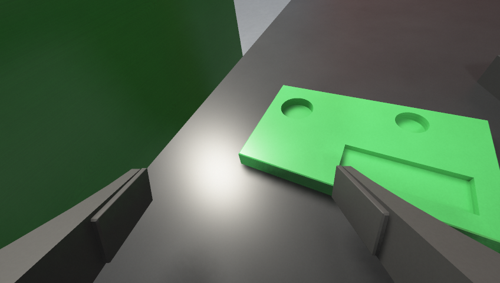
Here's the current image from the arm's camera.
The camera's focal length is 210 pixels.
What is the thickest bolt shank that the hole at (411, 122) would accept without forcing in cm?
1.7 centimetres.
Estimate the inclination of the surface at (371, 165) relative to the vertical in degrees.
90°.
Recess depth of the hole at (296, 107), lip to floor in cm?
0.6 centimetres.
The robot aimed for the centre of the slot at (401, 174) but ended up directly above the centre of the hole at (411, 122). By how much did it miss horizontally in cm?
4.0 centimetres.
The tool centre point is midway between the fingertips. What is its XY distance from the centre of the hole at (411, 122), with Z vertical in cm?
10.6 centimetres.
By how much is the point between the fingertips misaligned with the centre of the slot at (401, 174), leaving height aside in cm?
7.6 centimetres.
